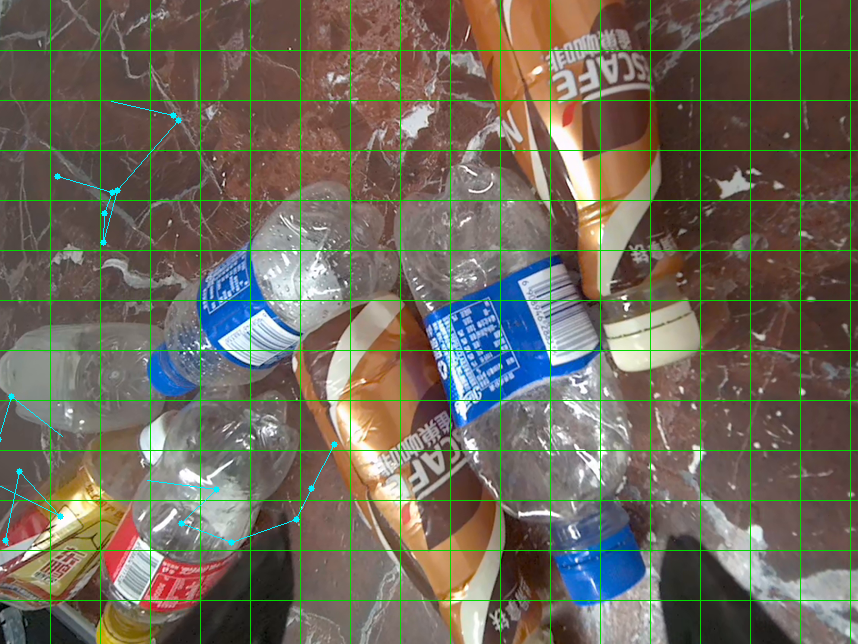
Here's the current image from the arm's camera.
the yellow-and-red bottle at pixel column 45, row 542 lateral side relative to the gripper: Left
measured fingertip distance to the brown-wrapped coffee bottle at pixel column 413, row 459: 4.0 inches
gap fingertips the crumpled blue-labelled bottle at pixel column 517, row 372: 4.0 inches
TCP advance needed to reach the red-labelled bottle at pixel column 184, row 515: 4.3 inches
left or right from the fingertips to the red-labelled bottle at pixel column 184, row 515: Left
